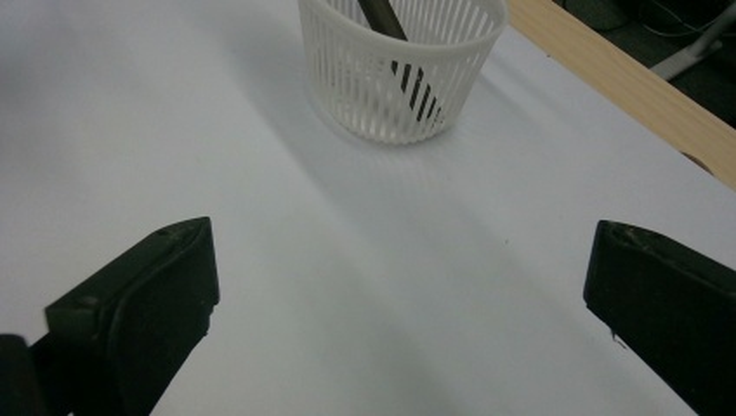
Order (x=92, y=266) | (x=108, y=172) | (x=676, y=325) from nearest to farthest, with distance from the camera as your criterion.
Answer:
(x=676, y=325) < (x=92, y=266) < (x=108, y=172)

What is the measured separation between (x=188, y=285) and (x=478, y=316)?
18.5 centimetres

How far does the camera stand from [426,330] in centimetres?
21.6

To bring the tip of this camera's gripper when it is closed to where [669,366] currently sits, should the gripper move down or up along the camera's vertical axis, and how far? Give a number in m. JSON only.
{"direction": "down", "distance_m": 0.024}

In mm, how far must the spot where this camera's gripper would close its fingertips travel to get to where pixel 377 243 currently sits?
129

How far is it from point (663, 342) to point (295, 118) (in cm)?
25.7

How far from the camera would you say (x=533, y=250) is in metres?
0.24

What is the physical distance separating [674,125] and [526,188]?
0.585 feet

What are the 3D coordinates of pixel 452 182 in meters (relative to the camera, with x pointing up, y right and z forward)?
(0.017, 0.059, 0.264)

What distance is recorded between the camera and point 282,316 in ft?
0.71

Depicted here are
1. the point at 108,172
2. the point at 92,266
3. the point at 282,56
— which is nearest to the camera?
the point at 92,266

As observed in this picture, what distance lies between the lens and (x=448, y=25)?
0.26 m

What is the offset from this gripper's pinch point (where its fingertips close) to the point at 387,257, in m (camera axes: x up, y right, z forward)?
(-0.025, 0.004, 0.124)

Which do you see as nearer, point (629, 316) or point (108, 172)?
point (629, 316)

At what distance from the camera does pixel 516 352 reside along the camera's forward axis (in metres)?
0.21

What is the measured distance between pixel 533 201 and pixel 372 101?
0.13m

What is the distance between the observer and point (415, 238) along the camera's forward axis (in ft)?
0.80

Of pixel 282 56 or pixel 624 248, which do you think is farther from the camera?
pixel 282 56

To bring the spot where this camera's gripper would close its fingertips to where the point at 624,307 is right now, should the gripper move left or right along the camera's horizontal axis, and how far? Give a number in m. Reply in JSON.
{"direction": "right", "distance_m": 0.046}

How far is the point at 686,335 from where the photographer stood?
6.7cm

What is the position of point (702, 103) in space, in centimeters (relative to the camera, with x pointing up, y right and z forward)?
(34.0, 108.9, 122.0)

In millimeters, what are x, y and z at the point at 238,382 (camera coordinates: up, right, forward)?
(-93, -68, 199)

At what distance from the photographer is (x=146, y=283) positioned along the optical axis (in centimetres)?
6.2

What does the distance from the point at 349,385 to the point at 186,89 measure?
248mm

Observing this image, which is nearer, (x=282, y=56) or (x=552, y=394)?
(x=552, y=394)

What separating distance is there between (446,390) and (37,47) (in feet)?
1.31

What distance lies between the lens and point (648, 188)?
270 millimetres
